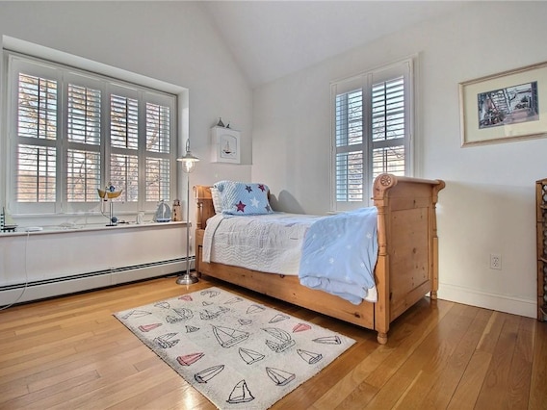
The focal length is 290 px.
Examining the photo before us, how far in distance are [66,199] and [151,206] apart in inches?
32.4

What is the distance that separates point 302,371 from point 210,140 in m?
2.86

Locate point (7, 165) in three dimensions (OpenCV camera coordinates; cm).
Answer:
(-225, -34, 232)

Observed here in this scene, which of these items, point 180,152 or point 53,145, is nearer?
point 53,145

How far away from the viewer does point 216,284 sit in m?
2.83

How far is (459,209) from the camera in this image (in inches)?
93.0

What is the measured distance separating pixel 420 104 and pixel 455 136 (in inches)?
16.0

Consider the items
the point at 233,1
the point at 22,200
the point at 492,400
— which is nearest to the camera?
the point at 492,400

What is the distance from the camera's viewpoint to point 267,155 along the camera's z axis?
3834 mm

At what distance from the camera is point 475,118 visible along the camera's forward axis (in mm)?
2295

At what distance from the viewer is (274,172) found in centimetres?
374

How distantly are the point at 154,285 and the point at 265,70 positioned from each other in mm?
2899

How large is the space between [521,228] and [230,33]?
3.56 meters

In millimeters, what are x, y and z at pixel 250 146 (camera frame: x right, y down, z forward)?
(-324, -820, 4020)

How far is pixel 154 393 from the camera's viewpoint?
121cm

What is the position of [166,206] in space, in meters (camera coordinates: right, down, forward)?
(-1.22, 0.02, 3.19)

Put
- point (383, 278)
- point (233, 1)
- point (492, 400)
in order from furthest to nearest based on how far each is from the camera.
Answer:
point (233, 1)
point (383, 278)
point (492, 400)

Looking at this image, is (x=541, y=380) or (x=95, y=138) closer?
(x=541, y=380)

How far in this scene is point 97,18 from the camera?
260 centimetres

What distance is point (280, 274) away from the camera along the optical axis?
7.15 ft

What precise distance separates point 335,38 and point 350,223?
2.16m

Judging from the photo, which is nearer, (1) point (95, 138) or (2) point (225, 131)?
(1) point (95, 138)

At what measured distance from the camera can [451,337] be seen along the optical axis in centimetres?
177
